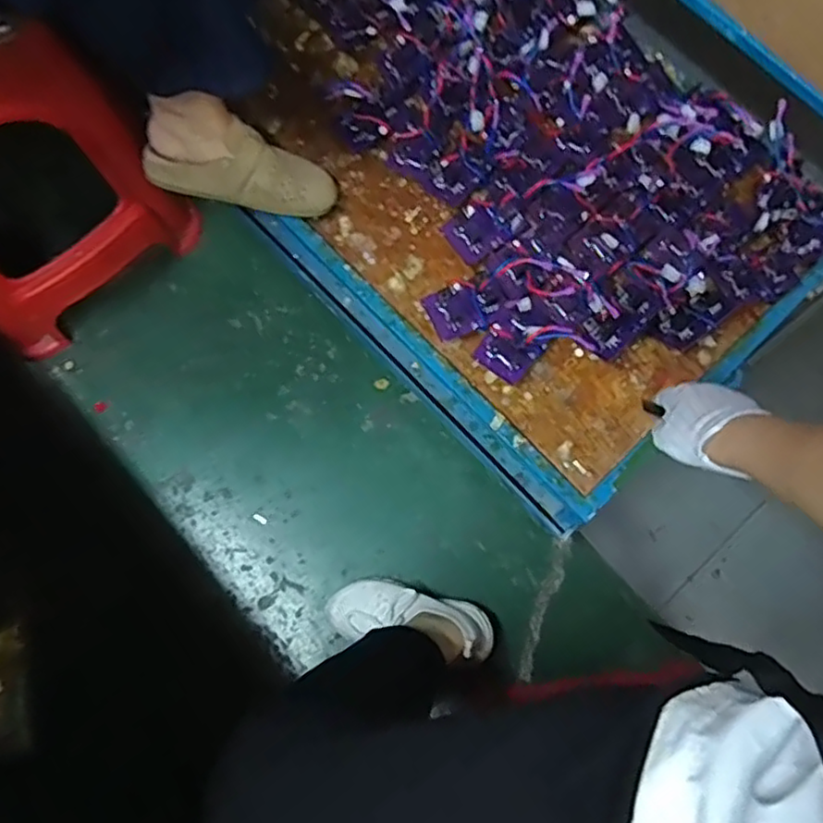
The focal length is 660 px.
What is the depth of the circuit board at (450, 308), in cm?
81.3
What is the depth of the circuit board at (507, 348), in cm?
80.7
